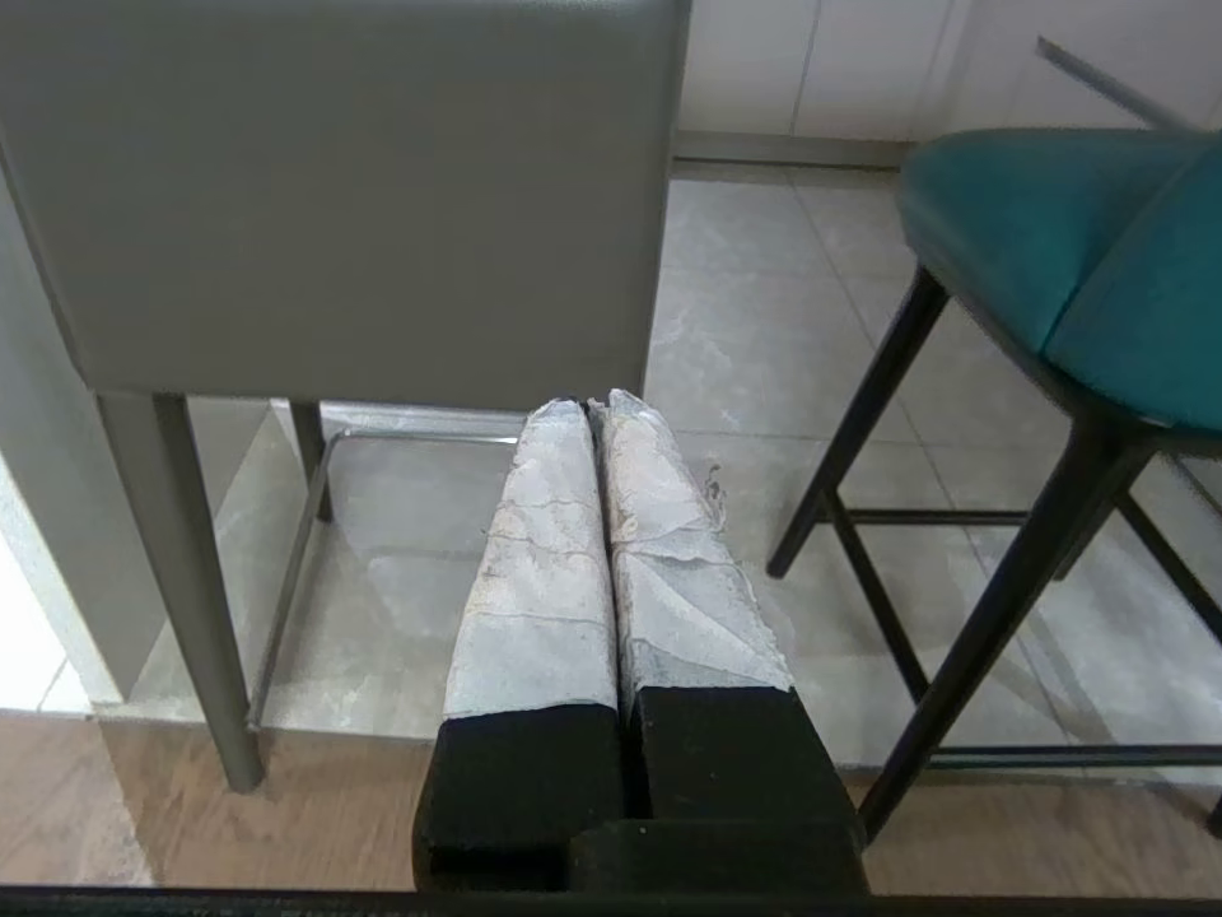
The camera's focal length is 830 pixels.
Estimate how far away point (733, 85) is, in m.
2.197
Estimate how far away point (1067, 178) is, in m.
0.641
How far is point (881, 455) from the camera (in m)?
1.384
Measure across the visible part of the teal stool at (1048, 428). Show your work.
Physical size ~ 60.4 cm
Edge pixels: (1048, 130), (1048, 767)
Apparent size = 767 - 130 = 637 px
